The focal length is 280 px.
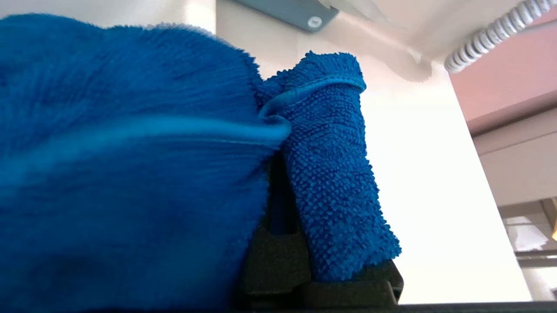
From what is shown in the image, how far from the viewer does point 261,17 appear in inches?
8.83

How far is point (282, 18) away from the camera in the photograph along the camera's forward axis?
0.230 meters

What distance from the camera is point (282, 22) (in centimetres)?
23.5

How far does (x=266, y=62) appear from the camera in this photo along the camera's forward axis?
0.216 meters
